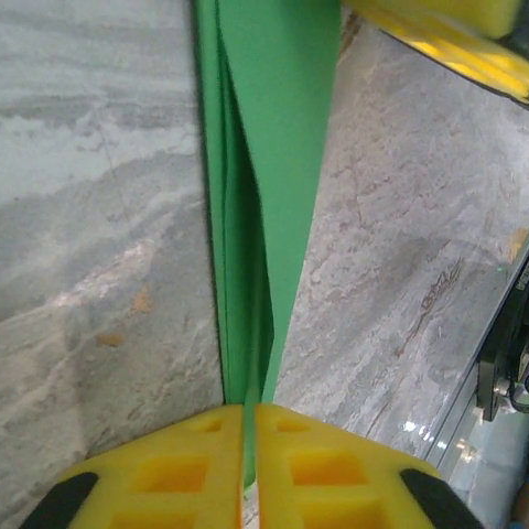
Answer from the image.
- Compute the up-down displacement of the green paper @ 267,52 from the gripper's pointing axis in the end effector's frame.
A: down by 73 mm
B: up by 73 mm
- B: up by 73 mm
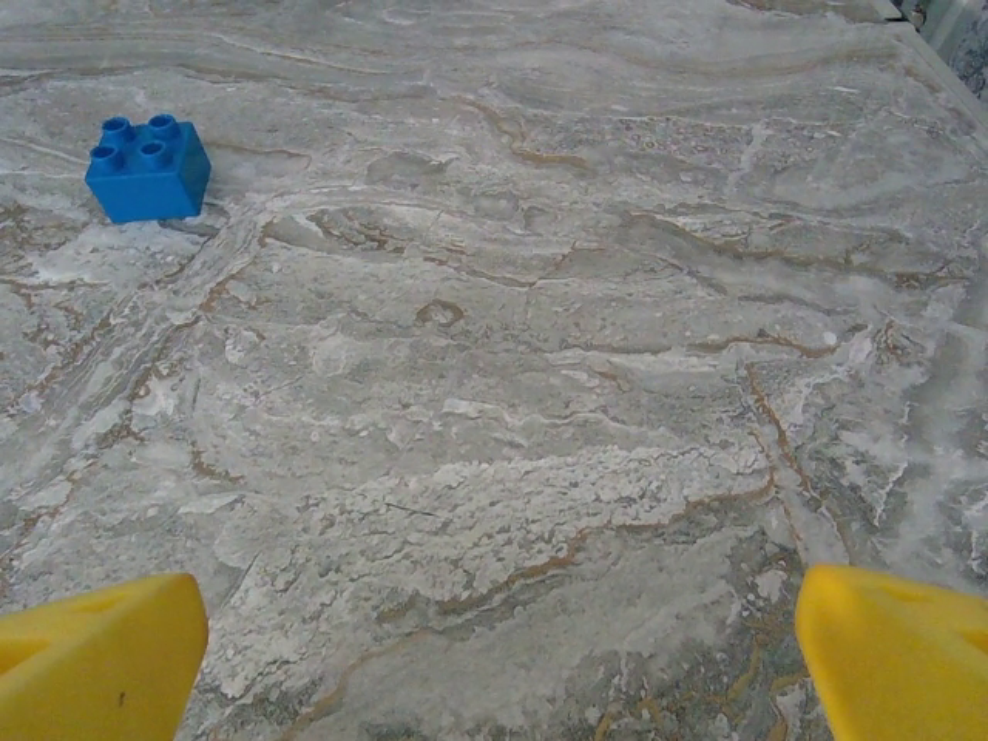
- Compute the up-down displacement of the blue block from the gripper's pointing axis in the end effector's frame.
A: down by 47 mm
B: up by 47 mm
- B: up by 47 mm
